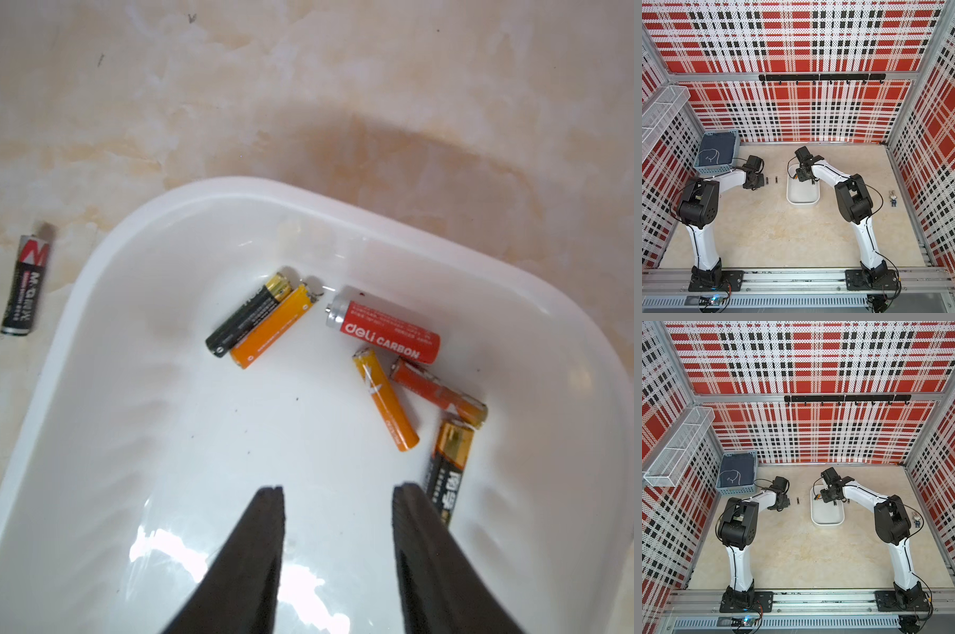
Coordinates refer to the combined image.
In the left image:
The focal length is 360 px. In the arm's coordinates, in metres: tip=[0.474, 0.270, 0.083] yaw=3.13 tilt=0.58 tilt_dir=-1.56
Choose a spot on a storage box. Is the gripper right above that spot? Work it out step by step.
Storage box: at (131, 307)
Spot straight below the gripper: (338, 451)
Offset right in the image ≈ -0.067 m
Offset up in the image ≈ 0.053 m
Image right, in the arm's axes = (cos(yaw), sin(yaw)) = (cos(3.13), sin(3.13)) = (-1.000, 0.012)
Image up, in the arm's axes = (-sin(yaw), cos(yaw)) = (-0.012, -1.000)
Move = offset right × image right + offset up × image up = -0.067 × (-1.000, 0.012) + 0.053 × (-0.012, -1.000) = (0.066, -0.054) m
New position = tip + move = (0.474, 0.270) + (0.066, -0.054) = (0.540, 0.216) m
Distance to move = √(0.066² + (-0.054)²) = 0.085 m
Lined up (within 0.02 m)? 0.085 ≥ 0.02, so no
